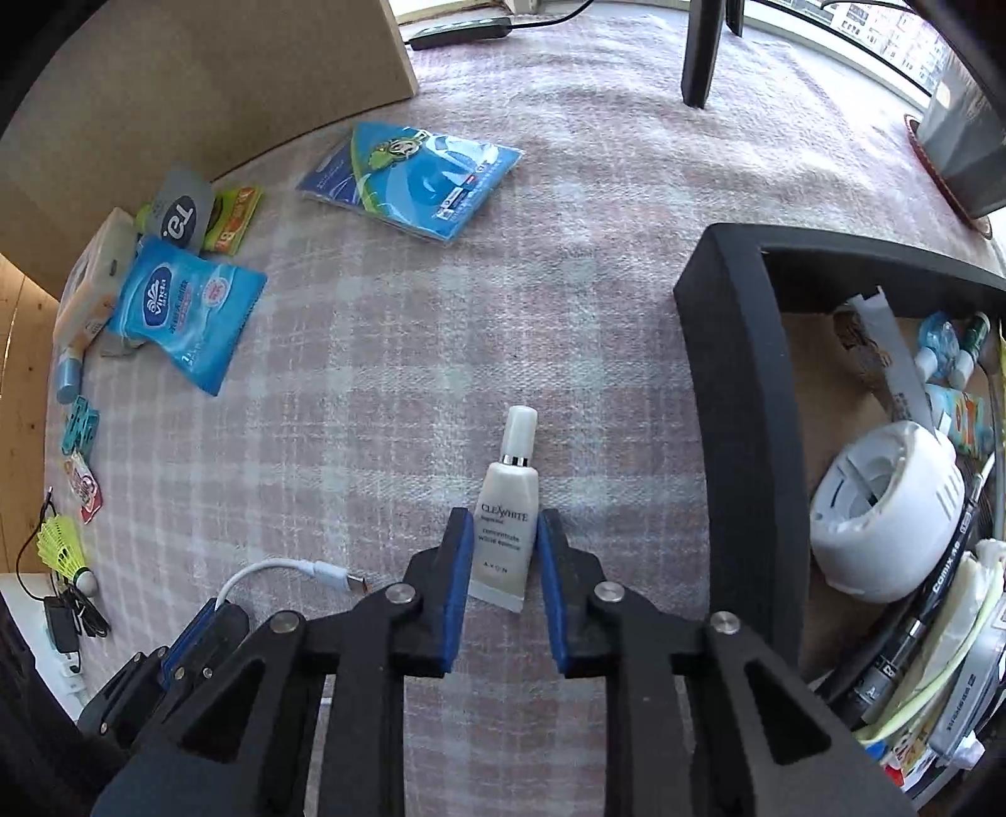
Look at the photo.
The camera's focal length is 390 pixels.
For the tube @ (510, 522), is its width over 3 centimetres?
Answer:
nope
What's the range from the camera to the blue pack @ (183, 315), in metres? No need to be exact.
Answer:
0.14 metres
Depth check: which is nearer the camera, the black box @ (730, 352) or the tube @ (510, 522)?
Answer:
the black box
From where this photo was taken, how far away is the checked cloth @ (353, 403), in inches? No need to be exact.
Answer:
5 inches
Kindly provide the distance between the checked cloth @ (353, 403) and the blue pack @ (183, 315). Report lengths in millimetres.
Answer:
124 millimetres
